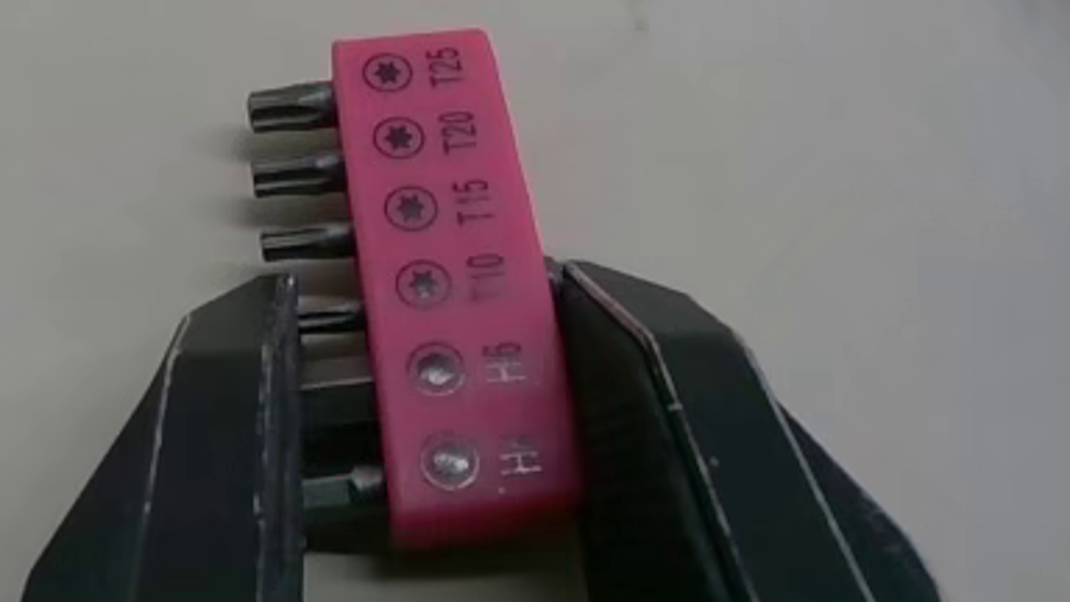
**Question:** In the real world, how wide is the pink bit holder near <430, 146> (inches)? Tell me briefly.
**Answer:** To fit around the pink bit holder near <430, 146>, the fingers should spread 0.6 inches.

